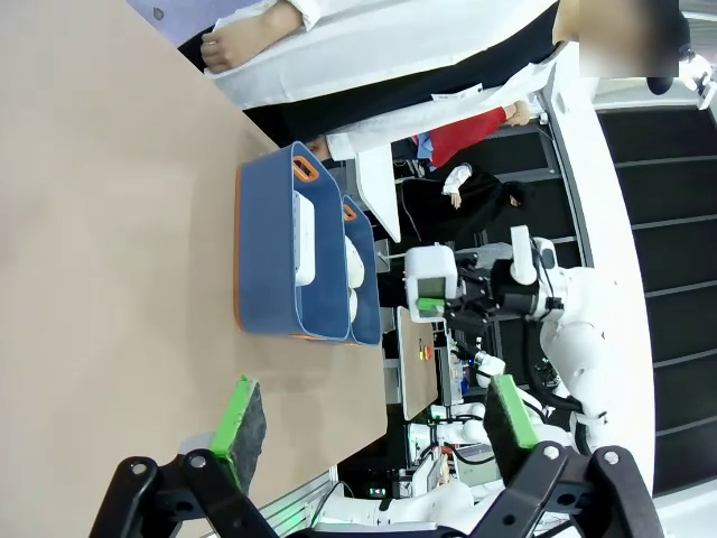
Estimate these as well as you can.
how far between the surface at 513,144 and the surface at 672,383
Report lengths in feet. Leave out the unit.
12.1
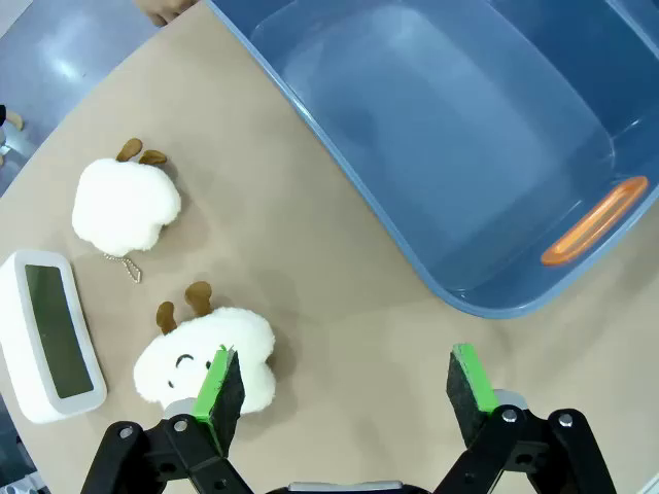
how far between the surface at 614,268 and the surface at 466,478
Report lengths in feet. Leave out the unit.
0.7
